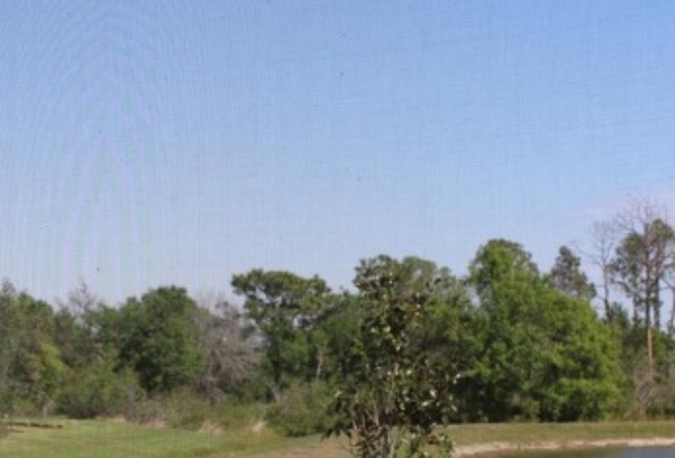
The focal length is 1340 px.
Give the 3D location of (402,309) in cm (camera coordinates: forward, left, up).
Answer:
(1236, -60, -75)

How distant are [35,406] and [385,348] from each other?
49.8 metres

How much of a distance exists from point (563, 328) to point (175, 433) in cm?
3020

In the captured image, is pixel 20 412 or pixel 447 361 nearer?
pixel 447 361

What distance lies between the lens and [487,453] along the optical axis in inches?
2282

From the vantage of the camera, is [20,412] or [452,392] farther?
[20,412]

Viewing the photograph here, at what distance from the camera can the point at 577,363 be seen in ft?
259

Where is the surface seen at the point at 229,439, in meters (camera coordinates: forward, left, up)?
(57.28, 4.63, -9.05)

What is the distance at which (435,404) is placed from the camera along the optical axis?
481 inches

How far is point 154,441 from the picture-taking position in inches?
2036

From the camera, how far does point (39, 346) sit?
62.9 metres

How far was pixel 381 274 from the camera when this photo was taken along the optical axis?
12449 millimetres

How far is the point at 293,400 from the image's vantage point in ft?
222

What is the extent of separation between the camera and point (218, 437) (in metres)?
58.7

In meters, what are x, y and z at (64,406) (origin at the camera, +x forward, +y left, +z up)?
(62.35, 12.76, -8.31)

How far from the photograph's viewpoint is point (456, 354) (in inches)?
499

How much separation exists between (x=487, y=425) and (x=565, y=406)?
11139mm

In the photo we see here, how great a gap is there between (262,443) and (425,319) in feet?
142

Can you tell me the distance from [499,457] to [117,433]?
1584 centimetres

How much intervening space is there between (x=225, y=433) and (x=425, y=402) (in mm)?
50991
